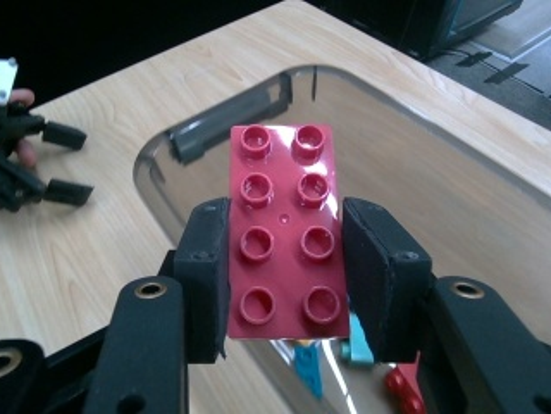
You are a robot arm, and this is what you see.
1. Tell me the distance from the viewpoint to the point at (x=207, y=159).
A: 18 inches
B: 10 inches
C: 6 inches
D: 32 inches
B
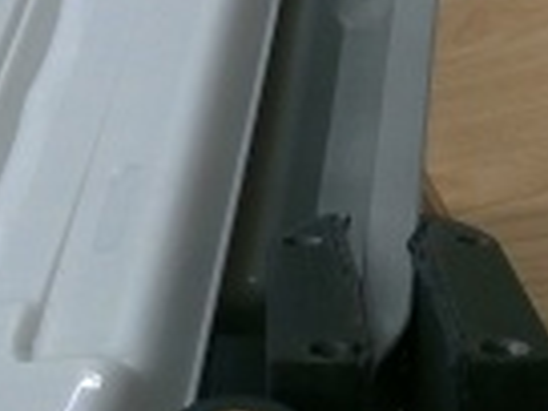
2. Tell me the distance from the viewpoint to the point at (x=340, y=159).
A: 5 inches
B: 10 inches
A
